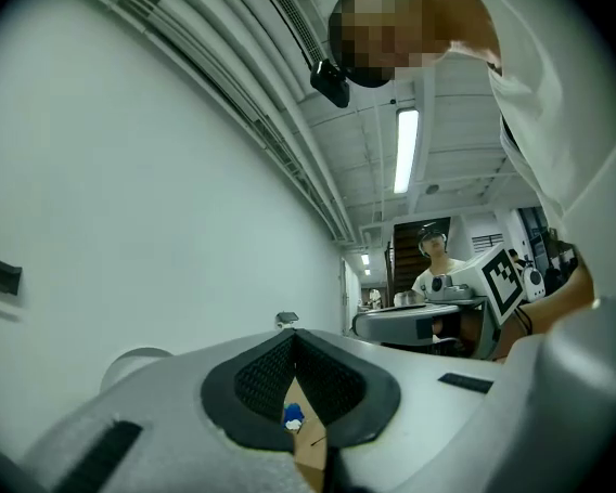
how much further is the spot at pixel (354, 255) than the long ceiling lamp at (407, 146) from the cam
Roughly is fine.
=> approx. 2.9 m
how much further is the spot at pixel (362, 198) than the spot at pixel (189, 289) from the cam
Roughly is fine.
=> approx. 1.9 m
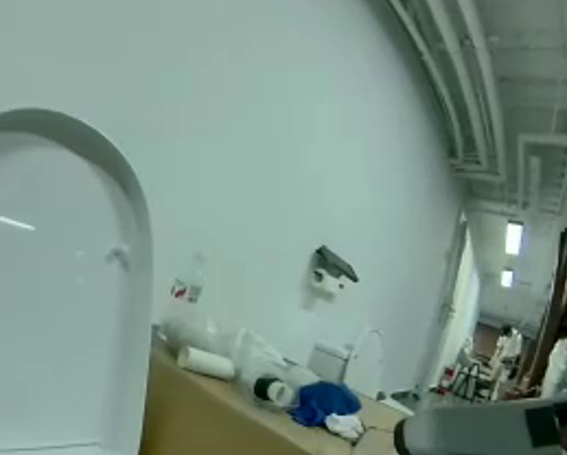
how much further is the spot at pixel (248, 178) than the raised lid at (14, 298) from the cam
Roughly is fine.
=> approx. 0.7 m
how much further is the spot at pixel (121, 27) than the spot at pixel (16, 165) from the cam
Roughly is fine.
=> approx. 0.4 m
